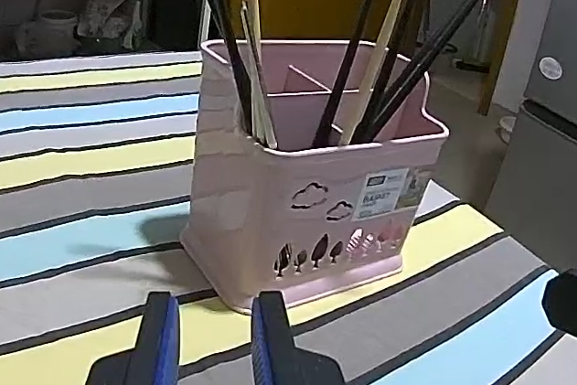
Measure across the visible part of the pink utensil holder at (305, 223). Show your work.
Real span ≈ 18.1 cm
Edge pixels: (302, 301), (330, 41)
Span in pixels = sqrt((330 - 302)^2 + (301 - 41)^2) = 262 px
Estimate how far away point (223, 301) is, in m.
0.339
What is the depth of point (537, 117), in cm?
113.8
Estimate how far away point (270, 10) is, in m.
1.797
